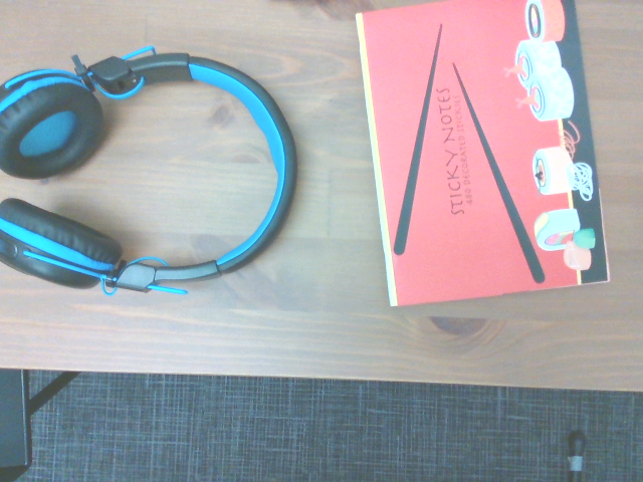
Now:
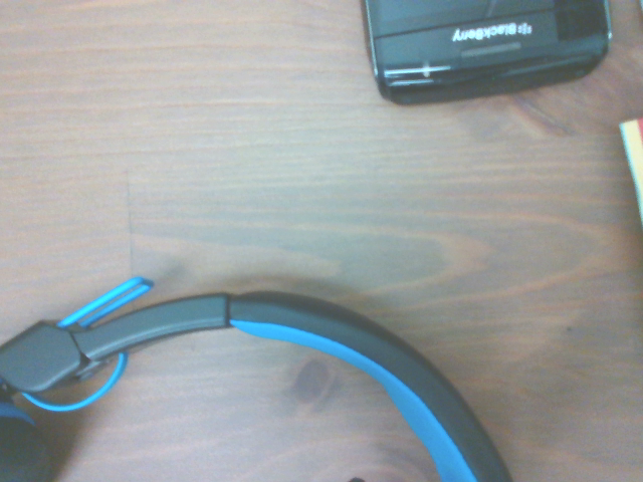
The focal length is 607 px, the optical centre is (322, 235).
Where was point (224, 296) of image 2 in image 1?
[187, 56]
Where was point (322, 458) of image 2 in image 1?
[222, 147]
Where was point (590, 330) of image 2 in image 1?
[339, 101]
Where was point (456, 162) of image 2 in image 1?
[292, 26]
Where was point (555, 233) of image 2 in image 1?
[329, 60]
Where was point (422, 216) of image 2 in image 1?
[275, 47]
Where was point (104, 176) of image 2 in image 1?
[136, 16]
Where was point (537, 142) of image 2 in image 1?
[325, 21]
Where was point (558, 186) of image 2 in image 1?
[332, 40]
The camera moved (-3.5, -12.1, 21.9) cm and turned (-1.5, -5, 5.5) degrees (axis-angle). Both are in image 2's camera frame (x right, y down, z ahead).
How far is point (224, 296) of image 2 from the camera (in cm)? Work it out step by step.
Same point in image 1: (187, 56)
Lens distortion: small
Corrected for the turn = (187, 56) rotated by (1.5, 5, -5.5) degrees = (224, 53)
Disparity in y = 53 - 296 = -243 px
Pixels from centre = 53 - 235 = -182 px
Depth = (focal length × move down - pixels from centre × move ahead) / disparity = (607 × (-12.1) - (-182) × 21.9) / (-243) = (-7344.7 - (-3985.8)) / (-243) = -3358.9 / (-243) = 13.8 cm
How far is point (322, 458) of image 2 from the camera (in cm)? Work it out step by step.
Same point in image 1: (222, 147)
Lens distortion: small
Corrected for the turn = (222, 147) rotated by (1.5, 5, -5.5) degrees = (267, 139)
Disparity in y = 139 - 458 = -319 px
Pixels from centre = 139 - 235 = -96 px
Depth = (focal length × move down - pixels from centre × move ahead) / disparity = (607 × (-12.1) - (-96) × 21.9) / (-319) = (-7344.7 - (-2102.4)) / (-319) = -5242.3 / (-319) = 16.4 cm
